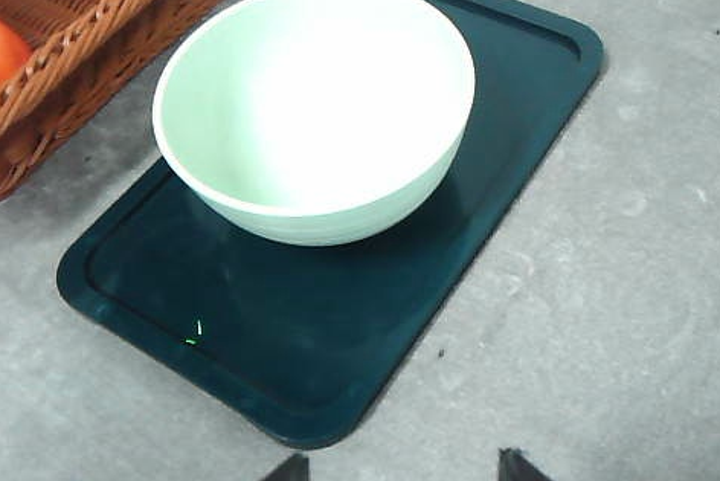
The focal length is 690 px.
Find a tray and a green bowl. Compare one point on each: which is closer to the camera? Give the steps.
Tray: pixel (342, 327), depth ≈ 29.9 cm
Green bowl: pixel (313, 107), depth ≈ 33.8 cm
Depths: 29.9 < 33.8
Closer: tray
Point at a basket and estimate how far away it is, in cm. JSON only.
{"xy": [66, 83], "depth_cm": 33.7}
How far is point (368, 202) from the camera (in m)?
0.26
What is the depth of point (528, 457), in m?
0.27
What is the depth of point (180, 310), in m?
0.31
